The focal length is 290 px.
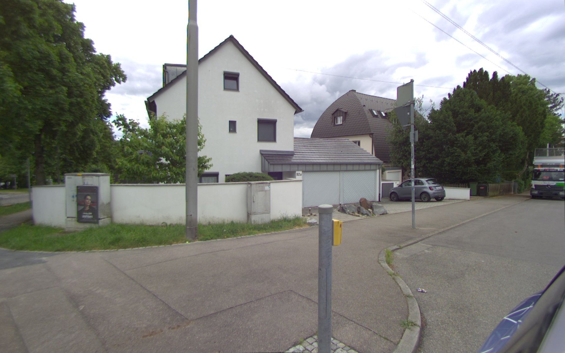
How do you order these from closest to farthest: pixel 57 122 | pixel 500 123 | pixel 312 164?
pixel 57 122 → pixel 312 164 → pixel 500 123

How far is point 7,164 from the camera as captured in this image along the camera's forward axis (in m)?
51.5

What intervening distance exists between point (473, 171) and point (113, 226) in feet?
78.3

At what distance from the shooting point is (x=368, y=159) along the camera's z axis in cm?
1967

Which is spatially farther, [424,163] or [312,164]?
[424,163]

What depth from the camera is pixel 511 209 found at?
13.9 m

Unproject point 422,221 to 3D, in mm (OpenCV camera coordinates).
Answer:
(4675, 1495, 9495)

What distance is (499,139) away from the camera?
22.9 meters

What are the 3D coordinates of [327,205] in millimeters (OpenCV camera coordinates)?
(2961, 1907, 17940)

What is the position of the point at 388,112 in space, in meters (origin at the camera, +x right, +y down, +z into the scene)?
(10.27, -5.48, 27.33)

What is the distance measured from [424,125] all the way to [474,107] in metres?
4.26

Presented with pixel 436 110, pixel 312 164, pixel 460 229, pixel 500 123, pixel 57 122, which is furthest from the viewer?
pixel 436 110

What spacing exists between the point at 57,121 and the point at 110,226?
9.73 meters

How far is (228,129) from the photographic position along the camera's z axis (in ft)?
53.7

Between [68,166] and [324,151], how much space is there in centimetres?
2655

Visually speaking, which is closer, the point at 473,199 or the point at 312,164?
the point at 312,164

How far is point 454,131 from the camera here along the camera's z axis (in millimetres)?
23008

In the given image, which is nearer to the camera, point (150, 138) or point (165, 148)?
point (165, 148)

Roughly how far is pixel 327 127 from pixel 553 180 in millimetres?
20220

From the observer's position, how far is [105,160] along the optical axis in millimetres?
37890

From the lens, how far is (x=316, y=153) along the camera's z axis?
1870 centimetres

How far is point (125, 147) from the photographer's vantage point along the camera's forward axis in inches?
385

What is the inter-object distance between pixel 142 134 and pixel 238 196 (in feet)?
13.6
